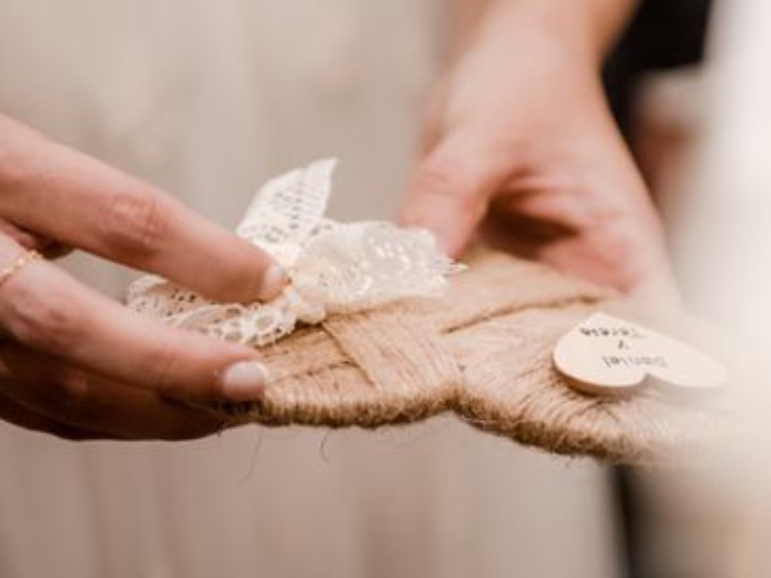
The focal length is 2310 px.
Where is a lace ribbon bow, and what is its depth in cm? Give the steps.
Location: (307, 265)
Endpoints: (127, 303), (433, 240)
Size in pixels = √((433 − 127)² + (303 − 240)²) = 312 px
Actual size ≈ 9.2 cm
Distance from the camera = focal length × actual size ÷ size in pixels = 2310 × 9.2 ÷ 312 = 68.1 cm
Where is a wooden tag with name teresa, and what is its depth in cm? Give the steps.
Location: (631, 358)
Endpoints: (555, 349), (725, 370)
Size in pixels = √((725 − 555)² + (370 − 349)²) = 171 px
Actual size ≈ 4.9 cm
Distance from the camera = focal length × actual size ÷ size in pixels = 2310 × 4.9 ÷ 171 = 66.2 cm
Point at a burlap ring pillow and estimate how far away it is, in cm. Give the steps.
Location: (450, 354)
Endpoints: (135, 286), (723, 421)
Size in pixels = √((723 − 135)² + (421 − 286)²) = 603 px
Actual size ≈ 16.9 cm
Distance from the camera = focal length × actual size ÷ size in pixels = 2310 × 16.9 ÷ 603 = 64.7 cm
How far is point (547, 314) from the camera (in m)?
0.694
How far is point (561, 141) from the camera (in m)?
0.760
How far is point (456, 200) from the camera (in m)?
0.719
